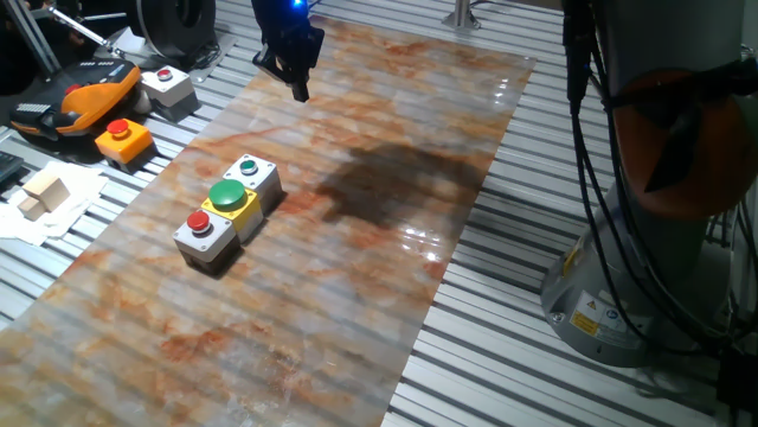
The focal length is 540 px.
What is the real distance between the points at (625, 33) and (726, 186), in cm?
16.1
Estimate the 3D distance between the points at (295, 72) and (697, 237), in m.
0.560
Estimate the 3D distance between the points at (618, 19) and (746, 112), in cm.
13.3
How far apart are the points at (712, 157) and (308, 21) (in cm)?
55.2
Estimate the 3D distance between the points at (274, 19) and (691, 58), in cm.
50.3
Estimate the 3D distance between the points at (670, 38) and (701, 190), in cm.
13.6
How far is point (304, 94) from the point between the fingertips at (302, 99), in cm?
1.0
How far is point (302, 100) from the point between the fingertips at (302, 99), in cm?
1.5
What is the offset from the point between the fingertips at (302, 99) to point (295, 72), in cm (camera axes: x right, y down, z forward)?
-0.4, -2.8, -4.7
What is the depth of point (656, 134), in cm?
48.8
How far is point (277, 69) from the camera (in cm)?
77.2
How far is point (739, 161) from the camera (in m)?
0.471
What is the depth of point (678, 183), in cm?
49.1
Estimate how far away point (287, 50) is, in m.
0.772
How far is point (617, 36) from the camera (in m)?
0.492
